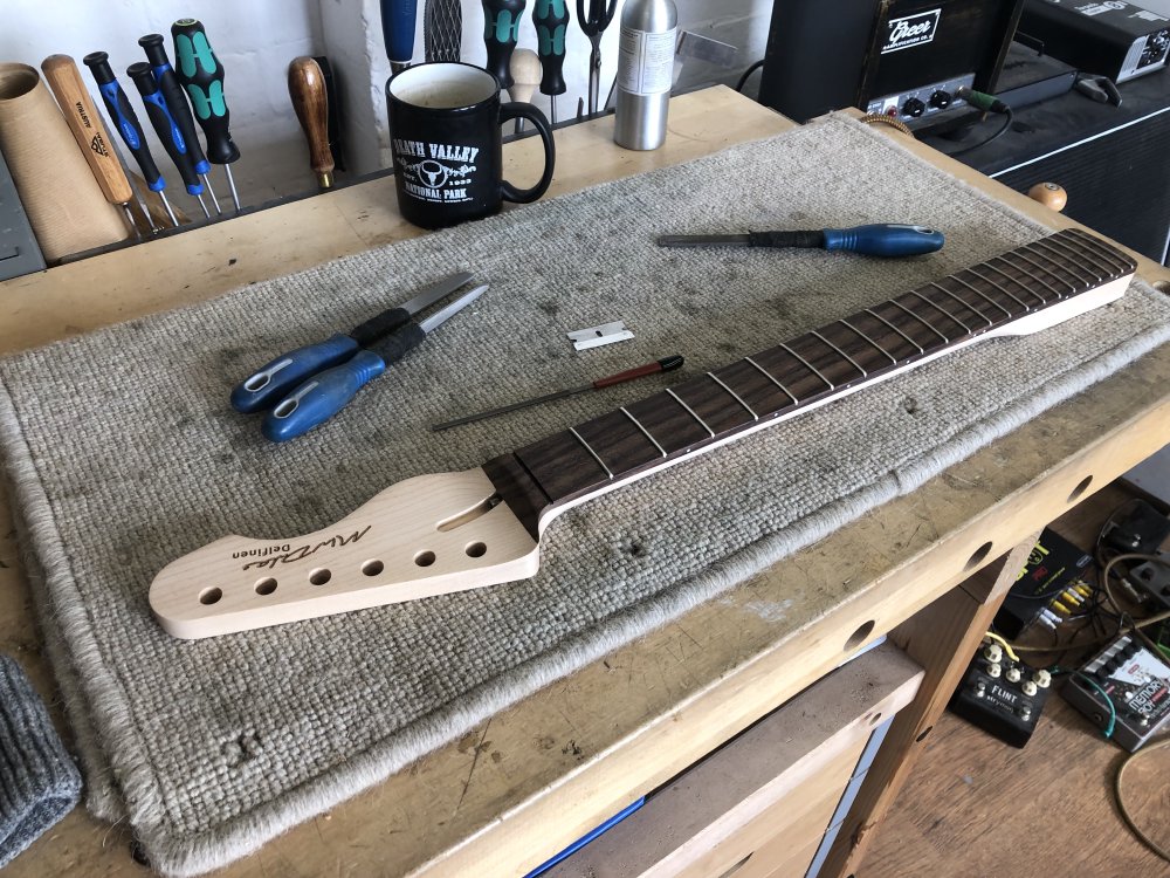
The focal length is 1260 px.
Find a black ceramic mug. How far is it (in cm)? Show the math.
Location: (455, 144)
Opposite edges: (425, 64), (482, 215)
Apparent size = √((482 - 425)² + (215 - 64)²) = 161 px
Physical size ≈ 11.4 cm
Depth = focal length · physical size / apparent size = 1260 · 11.4 / 161 = 89.2 cm
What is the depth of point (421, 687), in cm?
61.7
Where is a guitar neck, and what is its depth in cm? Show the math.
Location: (811, 370)
Opposite edges: (497, 492), (1120, 253)
Apparent size = √((1120 - 497)² + (492 - 253)²) = 667 px
Physical size ≈ 40.0 cm
Depth = focal length · physical size / apparent size = 1260 · 40.0 / 667 = 75.6 cm
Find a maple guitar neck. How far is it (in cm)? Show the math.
Location: (620, 447)
Opposite edges: (171, 630), (1119, 251)
Apparent size = √((1119 - 171)² + (630 - 251)²) = 1021 px
Physical size ≈ 56.0 cm
Depth = focal length · physical size / apparent size = 1260 · 56.0 / 1021 = 69.1 cm
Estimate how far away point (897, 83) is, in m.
1.27
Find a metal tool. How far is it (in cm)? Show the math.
Location: (828, 240)
Opposite edges: (658, 240), (941, 240)
Apparent size = 941 - 658 = 283 px
Physical size ≈ 19.6 cm
Depth = focal length · physical size / apparent size = 1260 · 19.6 / 283 = 87.3 cm
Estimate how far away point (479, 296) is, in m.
0.83
